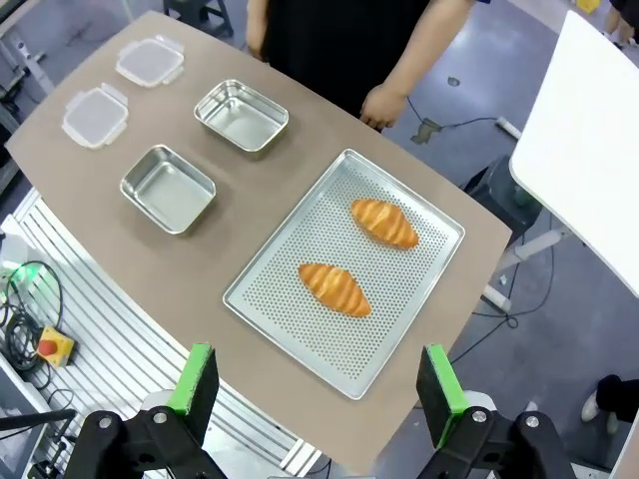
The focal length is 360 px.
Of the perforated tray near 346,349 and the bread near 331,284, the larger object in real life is the perforated tray.
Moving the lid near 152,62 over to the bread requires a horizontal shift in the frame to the right.
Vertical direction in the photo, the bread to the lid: up.
